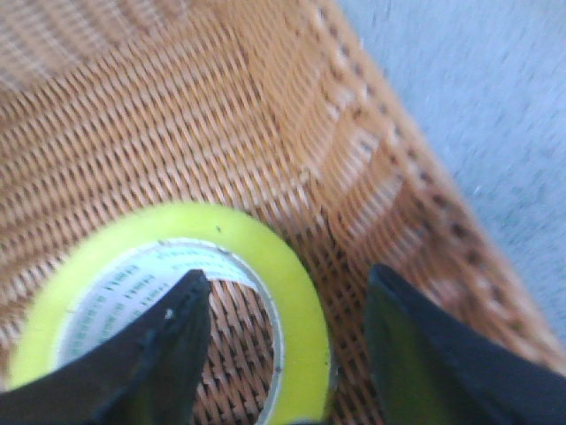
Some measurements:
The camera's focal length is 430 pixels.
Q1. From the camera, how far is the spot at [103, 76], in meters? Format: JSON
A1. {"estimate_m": 0.276}

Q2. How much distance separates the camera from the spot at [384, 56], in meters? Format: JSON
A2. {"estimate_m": 0.270}

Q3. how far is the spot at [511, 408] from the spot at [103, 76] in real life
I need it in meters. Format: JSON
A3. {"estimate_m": 0.282}

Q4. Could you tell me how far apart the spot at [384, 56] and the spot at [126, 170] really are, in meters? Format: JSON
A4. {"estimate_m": 0.168}

